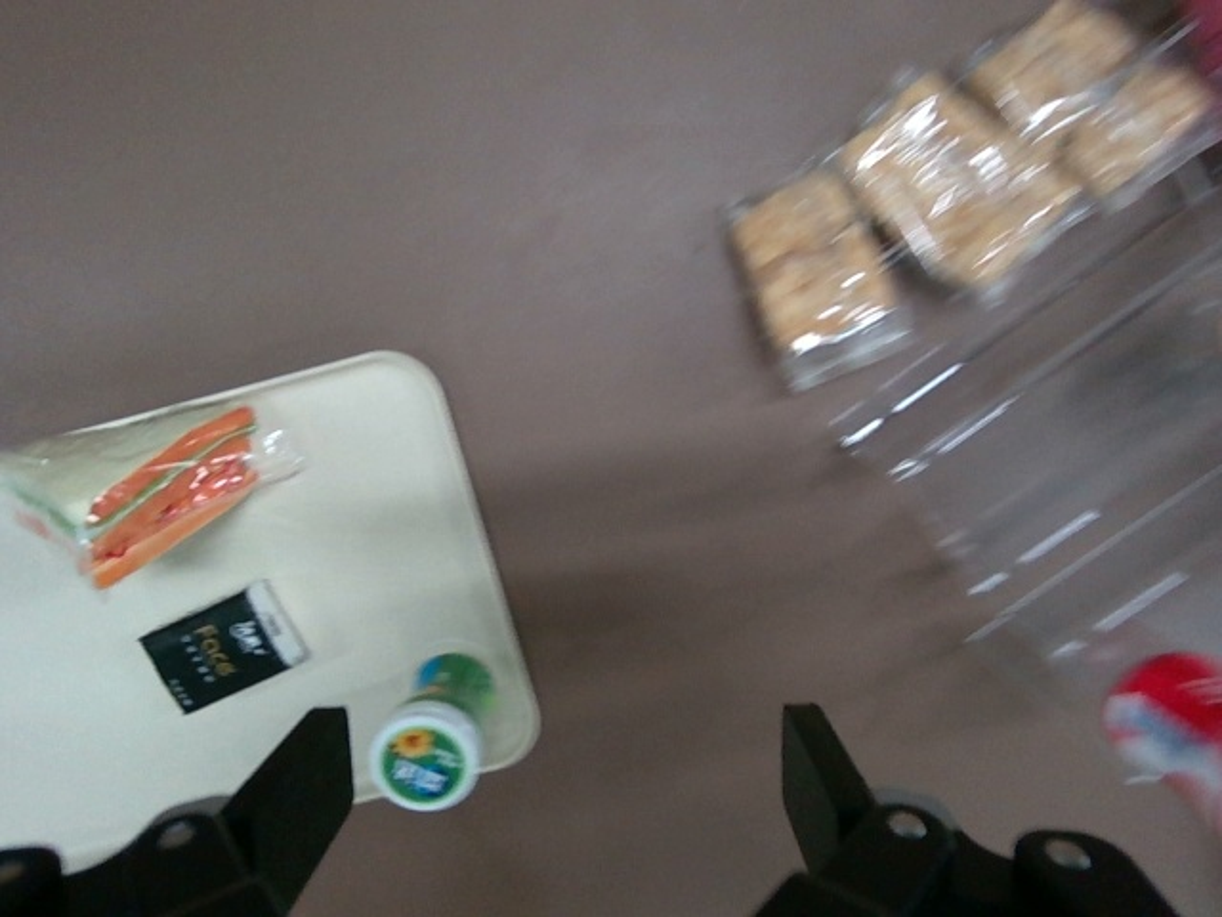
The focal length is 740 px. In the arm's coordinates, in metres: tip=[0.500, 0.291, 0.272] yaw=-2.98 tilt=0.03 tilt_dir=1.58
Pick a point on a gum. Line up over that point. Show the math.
Gum: at (432, 747)
Where the gripper would land: (607, 472)
Offset right in the picture: about -0.091 m
Offset up in the picture: about -0.128 m
Picture right, in the arm's axes = (cos(yaw), sin(yaw)) = (cos(-2.98), sin(-2.98)) = (-0.987, -0.161)
Picture up, in the arm's axes = (-sin(yaw), cos(yaw)) = (0.161, -0.987)
Move = offset right * picture right + offset up * picture up = -0.091 * (-0.987, -0.161) + (-0.128) * (0.161, -0.987) = (0.069, 0.141) m
Target = tip + move = (0.500, 0.291) + (0.069, 0.141) = (0.569, 0.432) m
Distance to move = sqrt(0.069^2 + 0.141^2) = 0.157 m
Already lined up (within 0.02 m)? 0.157 >= 0.02, so no
